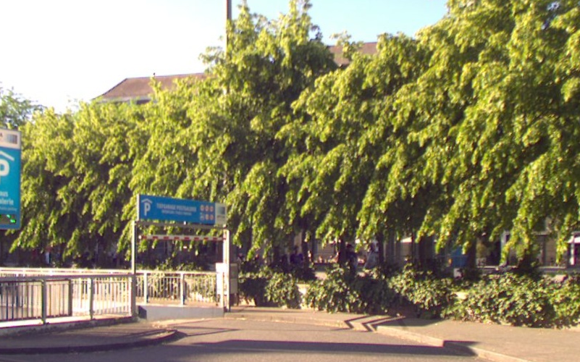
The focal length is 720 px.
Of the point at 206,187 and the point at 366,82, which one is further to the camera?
the point at 206,187

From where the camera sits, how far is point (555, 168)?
1431 cm

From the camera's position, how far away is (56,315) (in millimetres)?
13849

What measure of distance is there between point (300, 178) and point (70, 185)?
11.7 m

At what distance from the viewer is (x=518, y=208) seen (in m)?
15.4

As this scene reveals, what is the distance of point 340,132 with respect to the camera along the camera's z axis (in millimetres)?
17816

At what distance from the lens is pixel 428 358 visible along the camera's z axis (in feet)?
38.2

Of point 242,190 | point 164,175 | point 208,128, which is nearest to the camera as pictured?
point 242,190

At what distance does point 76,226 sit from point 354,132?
14348 millimetres

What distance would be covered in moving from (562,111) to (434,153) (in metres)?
2.69

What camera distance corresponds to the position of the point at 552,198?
14.8 m

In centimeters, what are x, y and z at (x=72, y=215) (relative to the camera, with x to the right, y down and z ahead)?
(-853, 126, 2741)

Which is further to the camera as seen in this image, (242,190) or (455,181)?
(242,190)

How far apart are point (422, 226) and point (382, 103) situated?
9.44 feet

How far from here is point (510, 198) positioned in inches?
576

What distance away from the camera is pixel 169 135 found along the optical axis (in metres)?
23.7

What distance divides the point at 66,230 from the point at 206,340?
16044 mm

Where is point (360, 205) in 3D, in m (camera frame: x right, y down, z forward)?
(1.61, 0.61, 17.88)

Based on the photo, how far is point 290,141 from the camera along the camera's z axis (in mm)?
18723

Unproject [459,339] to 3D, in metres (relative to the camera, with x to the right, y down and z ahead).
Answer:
(2.87, 2.69, 13.06)

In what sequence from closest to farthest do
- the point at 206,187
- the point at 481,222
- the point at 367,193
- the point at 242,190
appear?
the point at 481,222
the point at 367,193
the point at 242,190
the point at 206,187

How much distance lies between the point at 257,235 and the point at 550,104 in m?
11.4

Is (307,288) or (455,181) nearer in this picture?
(455,181)
